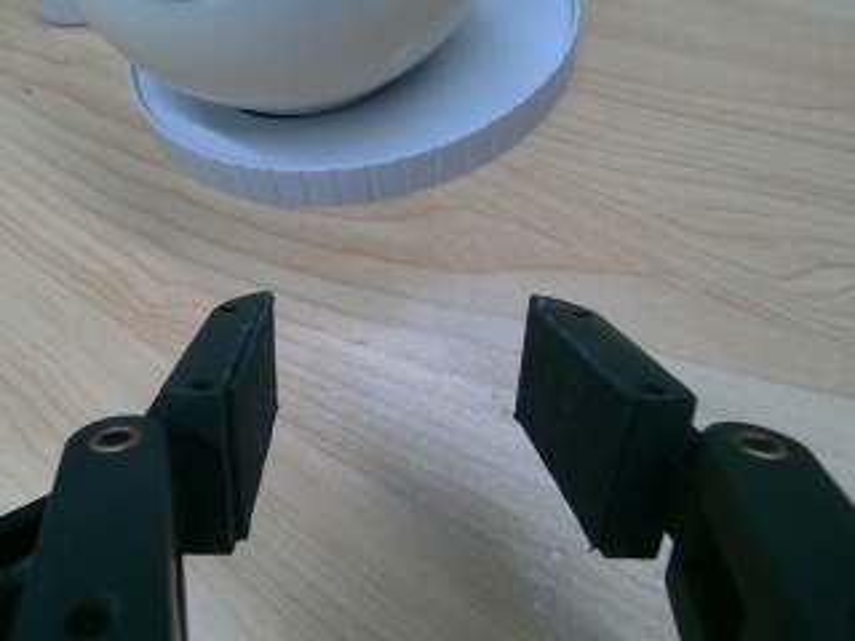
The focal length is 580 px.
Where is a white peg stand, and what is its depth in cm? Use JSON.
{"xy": [367, 153], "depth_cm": 17.6}
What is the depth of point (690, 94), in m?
0.190
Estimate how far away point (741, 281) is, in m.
0.152
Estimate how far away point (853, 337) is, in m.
0.141
